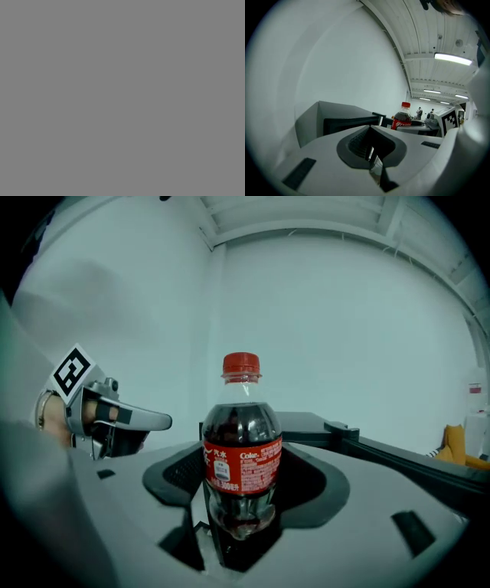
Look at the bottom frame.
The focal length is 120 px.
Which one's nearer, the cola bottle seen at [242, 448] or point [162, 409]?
The cola bottle seen at [242, 448]
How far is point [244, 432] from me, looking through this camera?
0.063 m
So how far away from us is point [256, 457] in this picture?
0.060 m
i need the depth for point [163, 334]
0.513 m
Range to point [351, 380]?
0.471 m
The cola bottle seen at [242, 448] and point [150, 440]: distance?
0.625 m
